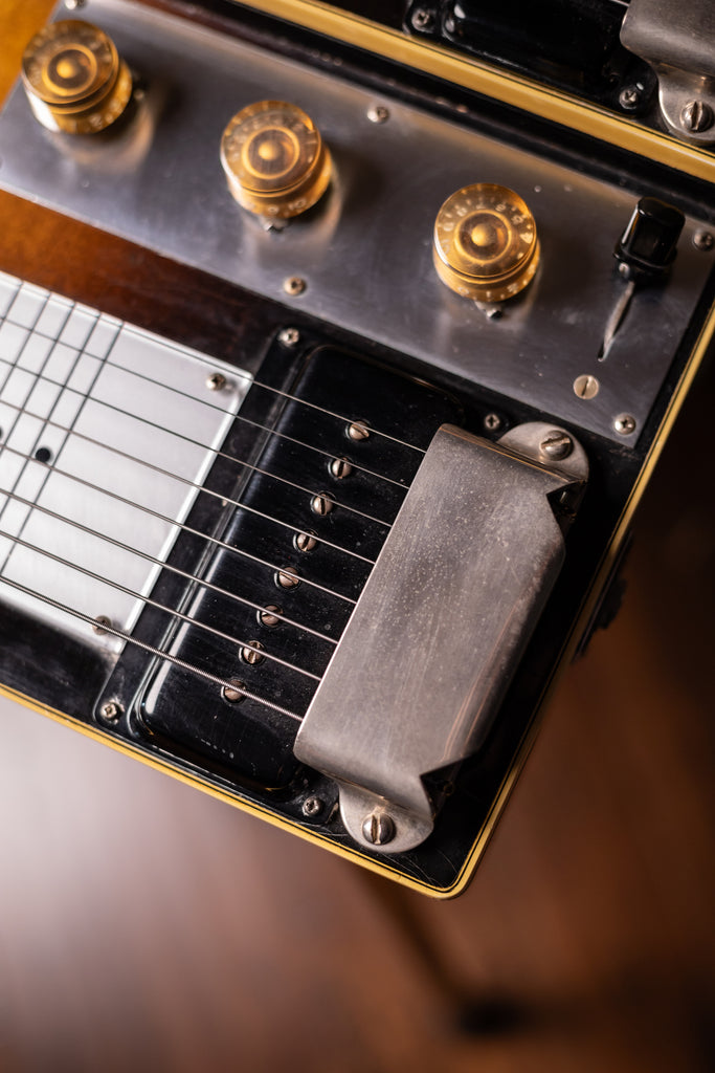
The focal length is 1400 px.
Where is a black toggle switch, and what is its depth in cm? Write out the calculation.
Location: (649, 241)
Opposite edges: (634, 281), (665, 202)
Span in the image = sqrt((665 - 634)^2 + (281 - 202)^2) = 85 px
Actual span ≈ 2.0 cm
Depth = focal length * actual span / span in the image = 1400 * 2.0 / 85 = 32.9 cm
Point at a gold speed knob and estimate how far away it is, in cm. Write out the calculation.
Location: (486, 242)
Opposite edges: (477, 182), (494, 301)
Span in the image = sqrt((494 - 477)^2 + (301 - 182)^2) = 120 px
Actual span ≈ 2.8 cm
Depth = focal length * actual span / span in the image = 1400 * 2.8 / 120 = 32.7 cm
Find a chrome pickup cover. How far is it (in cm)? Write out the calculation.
Location: (440, 626)
Opposite edges: (350, 832), (530, 422)
Span in the image = sqrt((530 - 350)^2 + (832 - 422)^2) = 448 px
Actual span ≈ 9.5 cm
Depth = focal length * actual span / span in the image = 1400 * 9.5 / 448 = 29.7 cm
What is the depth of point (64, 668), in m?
0.34
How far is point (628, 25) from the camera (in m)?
0.32
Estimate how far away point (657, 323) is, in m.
0.34
